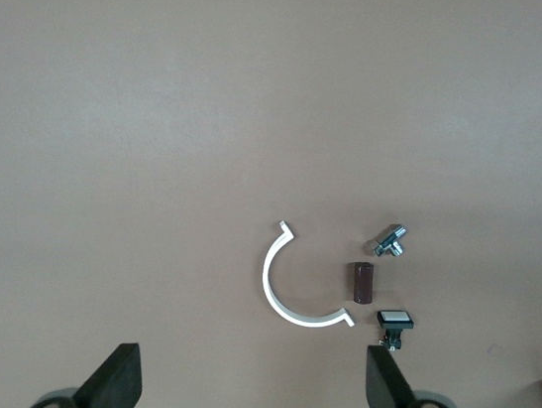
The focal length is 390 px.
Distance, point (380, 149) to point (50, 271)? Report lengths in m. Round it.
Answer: I'd say 0.56 meters.
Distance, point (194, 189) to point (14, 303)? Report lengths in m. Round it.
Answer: I'd say 0.36 meters.
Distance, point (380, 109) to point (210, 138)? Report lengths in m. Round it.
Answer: I'd say 0.26 meters.
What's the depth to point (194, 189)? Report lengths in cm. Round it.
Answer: About 60 centimeters from the camera.
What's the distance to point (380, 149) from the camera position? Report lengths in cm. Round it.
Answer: Looks like 59 centimeters.
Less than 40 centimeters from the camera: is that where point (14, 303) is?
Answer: No.
